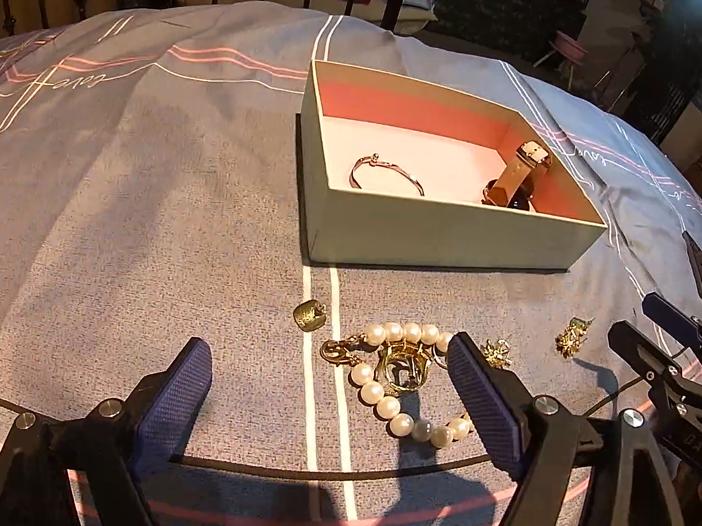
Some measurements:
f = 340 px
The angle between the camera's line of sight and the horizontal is 52°.
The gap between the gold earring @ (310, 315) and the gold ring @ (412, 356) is 2.8 cm.
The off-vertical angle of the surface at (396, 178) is 88°.
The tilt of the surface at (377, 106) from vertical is 3°.
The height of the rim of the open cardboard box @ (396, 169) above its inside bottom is 4.8 cm.
